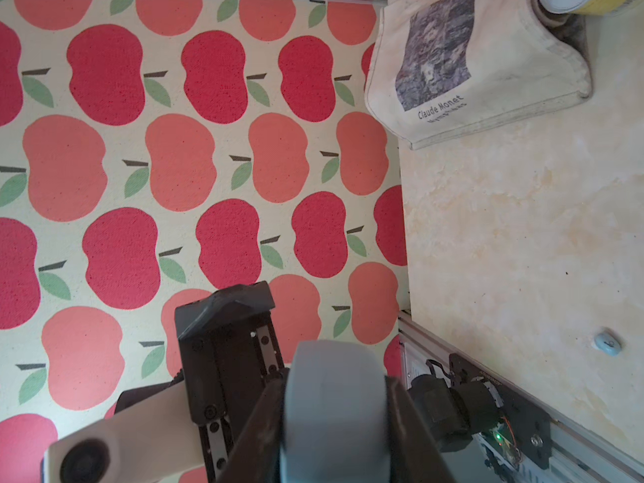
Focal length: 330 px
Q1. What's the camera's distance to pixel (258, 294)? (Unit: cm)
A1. 19.4 cm

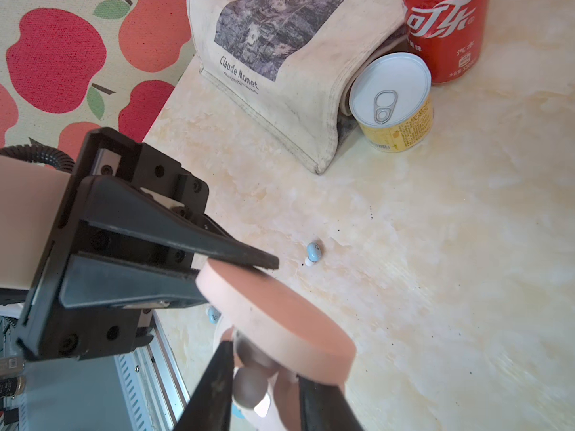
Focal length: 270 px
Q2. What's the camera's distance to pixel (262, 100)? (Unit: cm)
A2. 37.6 cm

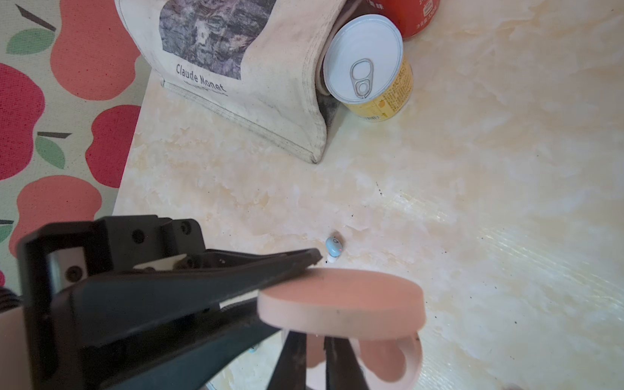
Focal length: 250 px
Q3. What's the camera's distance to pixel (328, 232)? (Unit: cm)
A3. 30.1 cm

